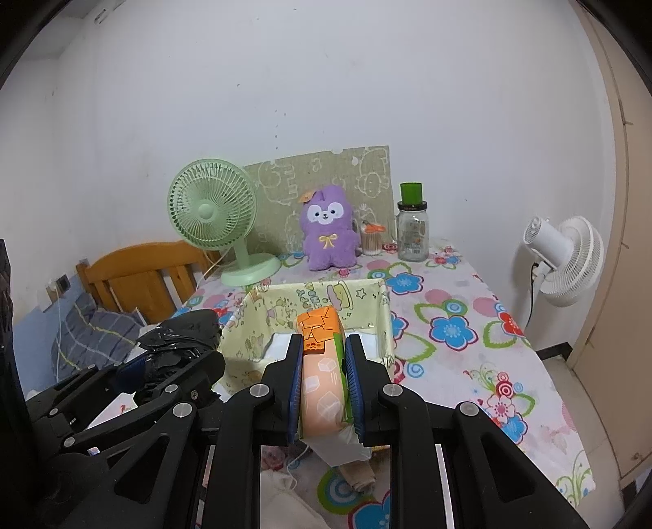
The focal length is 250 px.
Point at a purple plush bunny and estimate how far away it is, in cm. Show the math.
Pixel: (331, 241)
Edges: (303, 231), (352, 224)
Size in the image = √((352 − 303)² + (231 − 224)²) = 49 px
True size ≈ 12.2 cm
Distance = focal length × true size ÷ size in the image = 250 × 12.2 ÷ 49 = 62.2 cm
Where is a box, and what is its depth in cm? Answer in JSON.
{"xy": [270, 309], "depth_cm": 37.8}
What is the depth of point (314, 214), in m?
0.608
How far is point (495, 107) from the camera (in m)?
0.472
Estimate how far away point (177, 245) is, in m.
0.735
